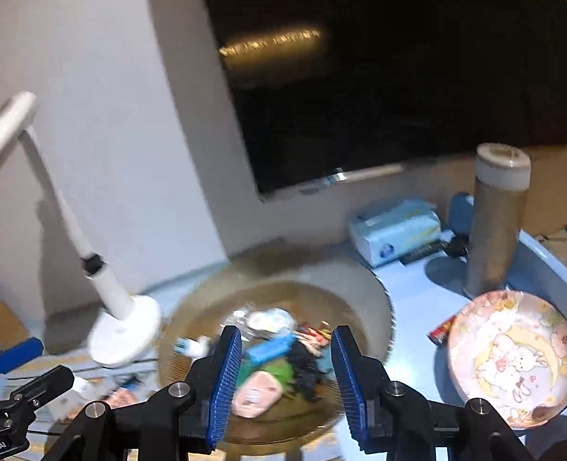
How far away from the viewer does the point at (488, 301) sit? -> 28.9cm
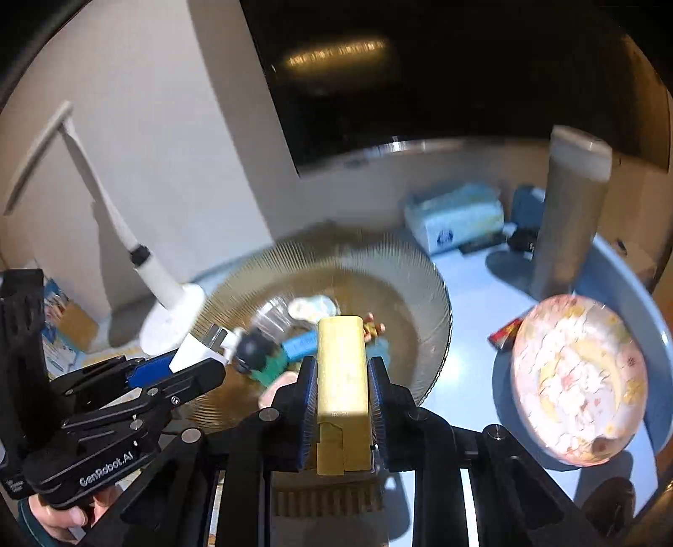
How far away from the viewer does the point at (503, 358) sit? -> 22.4cm
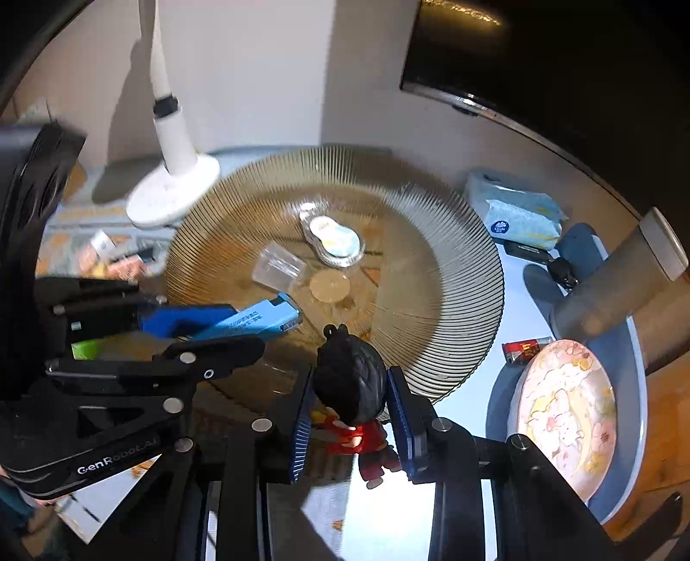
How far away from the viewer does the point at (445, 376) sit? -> 16.2cm
